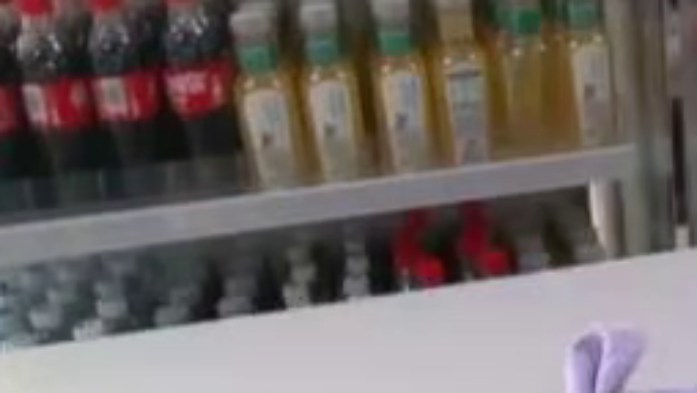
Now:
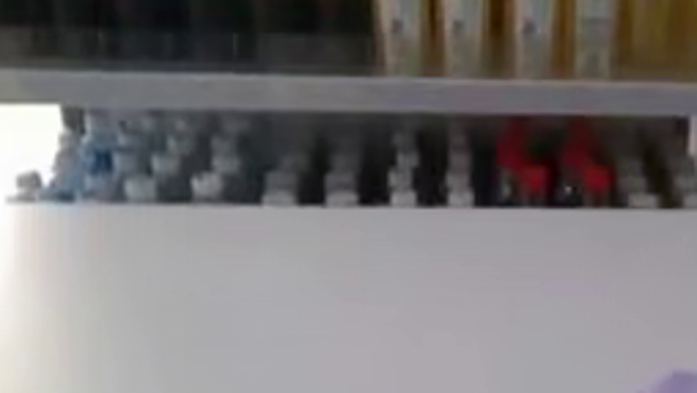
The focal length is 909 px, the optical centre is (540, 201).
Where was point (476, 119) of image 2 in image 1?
[367, 220]
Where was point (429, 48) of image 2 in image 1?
[303, 156]
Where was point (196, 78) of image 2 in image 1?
[64, 223]
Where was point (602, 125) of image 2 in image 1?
[497, 207]
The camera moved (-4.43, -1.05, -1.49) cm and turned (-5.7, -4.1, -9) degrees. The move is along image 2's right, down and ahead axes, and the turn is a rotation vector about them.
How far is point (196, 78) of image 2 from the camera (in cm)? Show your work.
Match in image 1: (64, 223)
Lens distortion: small
Corrected for the turn = (64, 223) rotated by (5.7, 4.1, 9) degrees = (150, 66)
Shift in x = 150 - 196 = -46 px
Pixels from centre = 150 - 540 = -390 px
Depth = (focal length * move right - pixels from centre * move ahead) / shift = (909 * (-4.43) - (-390) * (-1.49)) / (-46) = (-4026.87 - 581.1) / (-46) = -4607.97 / (-46) = 100.2 cm
